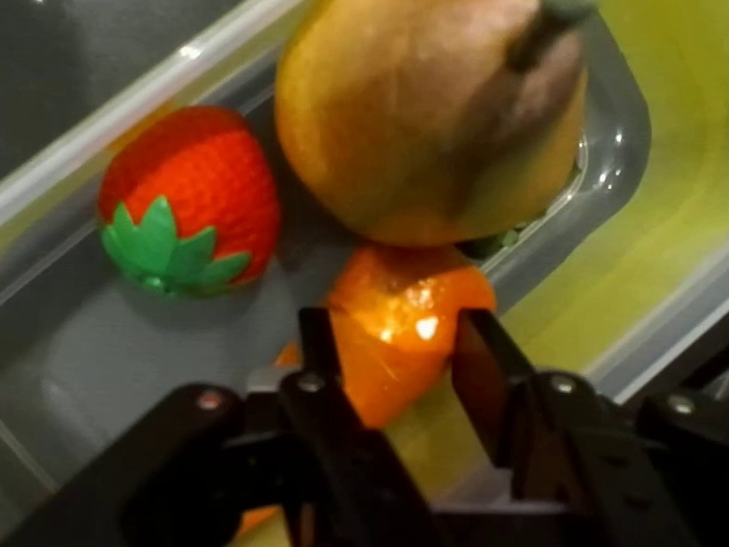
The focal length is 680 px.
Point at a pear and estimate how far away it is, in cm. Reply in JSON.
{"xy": [416, 117], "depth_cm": 13.1}
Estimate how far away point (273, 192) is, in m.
0.167
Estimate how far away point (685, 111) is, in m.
0.200
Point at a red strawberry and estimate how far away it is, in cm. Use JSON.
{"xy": [200, 190], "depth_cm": 15.1}
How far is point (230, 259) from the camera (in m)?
0.159
